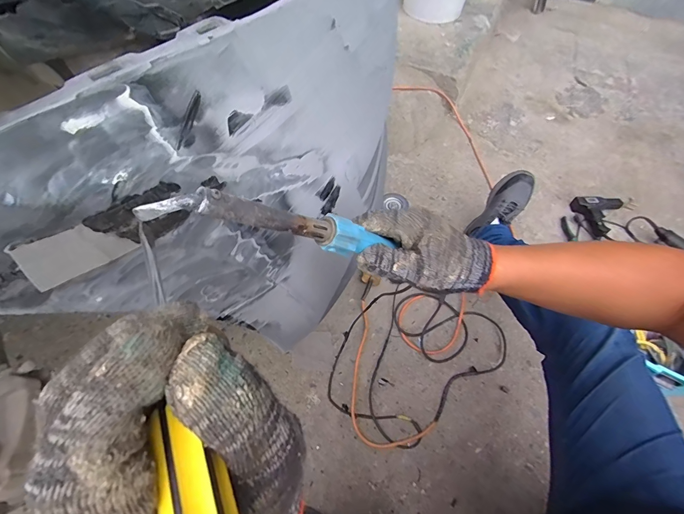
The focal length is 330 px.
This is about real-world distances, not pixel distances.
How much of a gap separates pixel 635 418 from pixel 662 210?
97.2 cm

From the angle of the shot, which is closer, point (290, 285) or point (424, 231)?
point (424, 231)

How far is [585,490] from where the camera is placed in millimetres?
432

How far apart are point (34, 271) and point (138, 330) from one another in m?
0.090

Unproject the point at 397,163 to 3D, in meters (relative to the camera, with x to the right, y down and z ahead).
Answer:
(0.204, -0.340, 1.211)

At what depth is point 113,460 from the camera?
87 millimetres

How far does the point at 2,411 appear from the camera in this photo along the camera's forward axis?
0.370 metres

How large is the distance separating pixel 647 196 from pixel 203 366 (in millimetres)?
1518

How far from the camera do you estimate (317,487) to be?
0.682 meters

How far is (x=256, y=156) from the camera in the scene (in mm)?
224

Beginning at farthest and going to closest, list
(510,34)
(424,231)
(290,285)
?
(510,34), (290,285), (424,231)

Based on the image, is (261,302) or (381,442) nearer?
(261,302)

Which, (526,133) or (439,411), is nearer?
(439,411)

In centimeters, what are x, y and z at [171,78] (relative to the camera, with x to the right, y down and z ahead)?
(-8.4, -8.7, 16.3)

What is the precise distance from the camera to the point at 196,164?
7.56 inches

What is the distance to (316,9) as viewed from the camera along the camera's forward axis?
222 mm

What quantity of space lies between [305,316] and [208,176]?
0.234 m

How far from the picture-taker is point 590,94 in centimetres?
150.5

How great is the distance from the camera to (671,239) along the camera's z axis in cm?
97.2

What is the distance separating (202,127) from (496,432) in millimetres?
848

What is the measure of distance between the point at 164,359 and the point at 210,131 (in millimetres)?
137

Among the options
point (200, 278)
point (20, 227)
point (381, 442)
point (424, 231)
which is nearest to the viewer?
point (20, 227)

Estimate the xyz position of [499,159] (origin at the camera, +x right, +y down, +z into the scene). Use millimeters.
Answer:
(606, -375, 1278)
